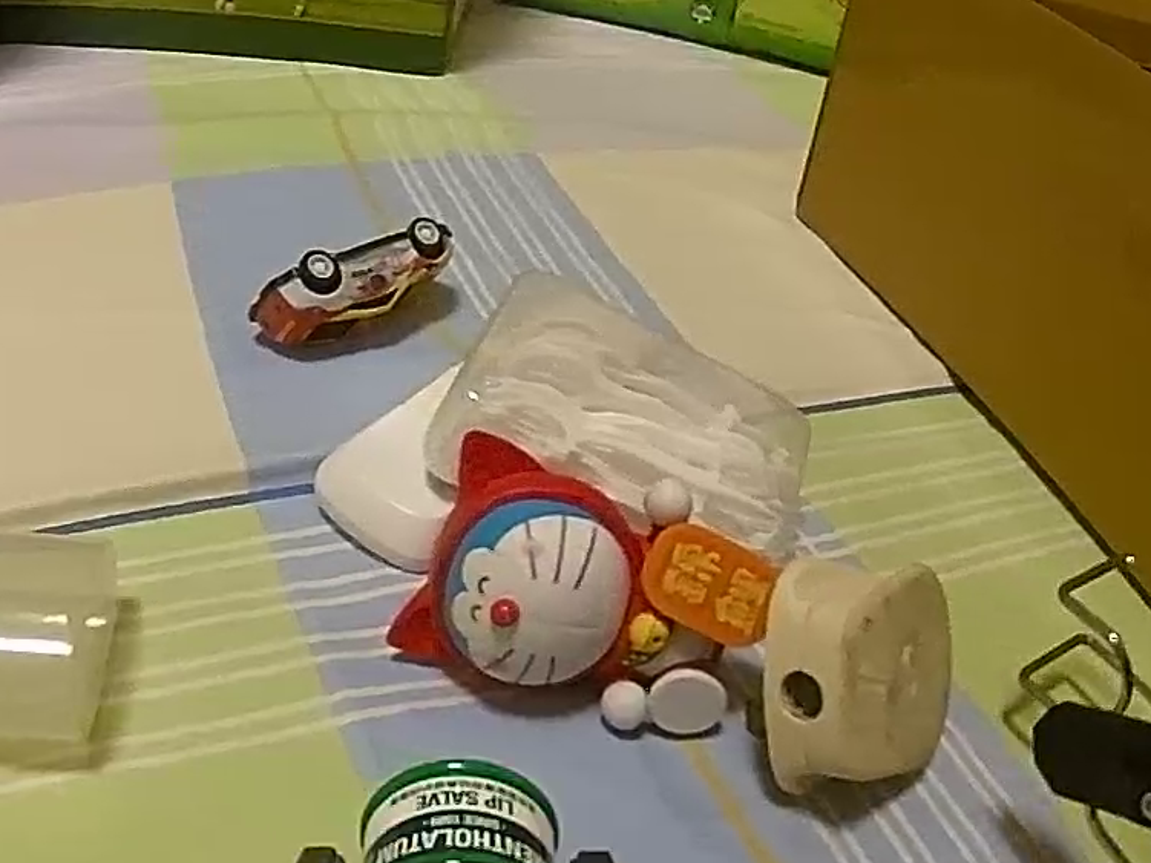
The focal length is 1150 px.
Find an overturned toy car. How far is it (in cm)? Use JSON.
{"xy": [354, 287], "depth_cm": 30.9}
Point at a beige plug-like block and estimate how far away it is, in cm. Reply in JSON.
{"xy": [860, 685], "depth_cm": 21.0}
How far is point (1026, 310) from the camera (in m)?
0.316
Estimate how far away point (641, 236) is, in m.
0.395
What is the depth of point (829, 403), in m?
0.338
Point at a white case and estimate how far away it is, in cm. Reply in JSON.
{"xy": [377, 494], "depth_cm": 26.9}
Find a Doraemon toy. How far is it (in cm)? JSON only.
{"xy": [538, 593], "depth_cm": 22.0}
